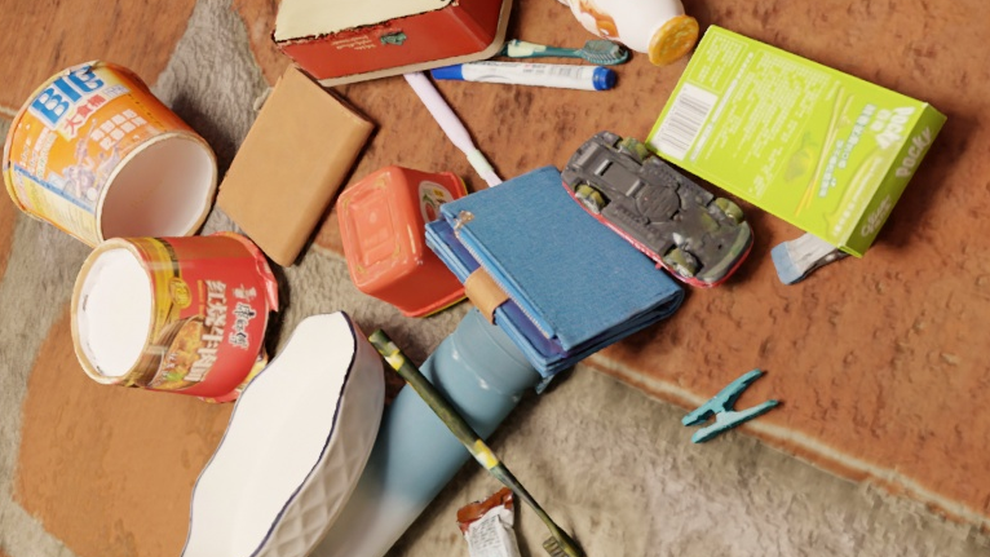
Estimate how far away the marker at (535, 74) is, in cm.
81.0
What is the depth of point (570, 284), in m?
0.70
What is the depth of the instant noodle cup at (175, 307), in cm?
91.2
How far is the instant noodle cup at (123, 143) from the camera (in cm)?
97.4
